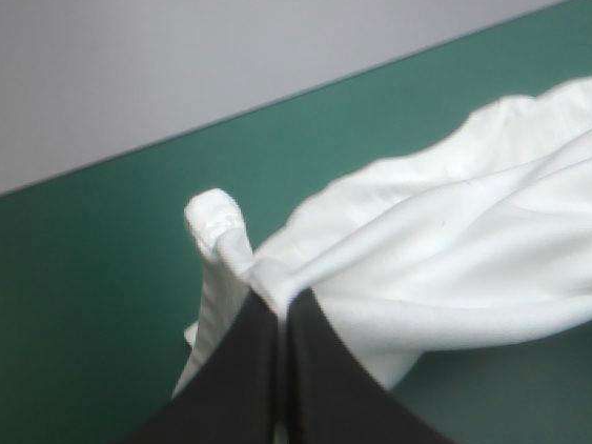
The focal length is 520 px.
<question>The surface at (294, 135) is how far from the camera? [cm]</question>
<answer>45.2 cm</answer>
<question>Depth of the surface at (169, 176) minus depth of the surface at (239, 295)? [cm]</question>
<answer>29.4 cm</answer>
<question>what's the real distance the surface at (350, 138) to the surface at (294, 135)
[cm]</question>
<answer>4.9 cm</answer>
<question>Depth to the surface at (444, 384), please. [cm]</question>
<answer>35.1 cm</answer>
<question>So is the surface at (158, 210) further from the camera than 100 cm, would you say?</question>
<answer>No</answer>
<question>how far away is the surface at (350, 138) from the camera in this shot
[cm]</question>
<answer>45.1 cm</answer>
